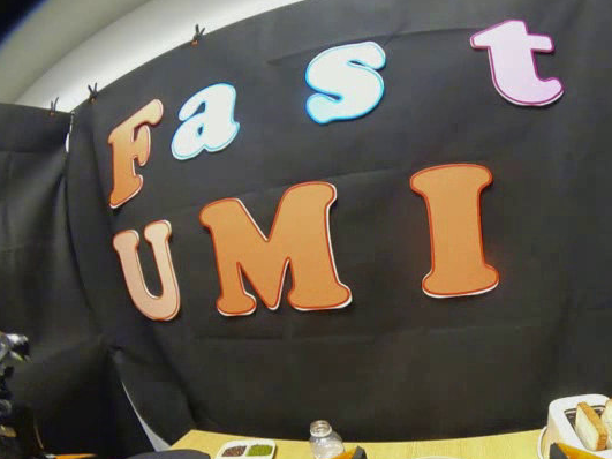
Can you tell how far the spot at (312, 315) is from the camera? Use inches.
About 32.7 inches
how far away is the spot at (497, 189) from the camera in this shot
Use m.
About 0.698 meters
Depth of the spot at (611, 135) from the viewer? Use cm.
About 60.5 centimeters
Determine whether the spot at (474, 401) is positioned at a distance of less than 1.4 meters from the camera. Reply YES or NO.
YES
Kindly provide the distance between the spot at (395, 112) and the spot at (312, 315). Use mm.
About 550 millimeters
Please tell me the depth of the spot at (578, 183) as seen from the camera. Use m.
About 0.635 meters
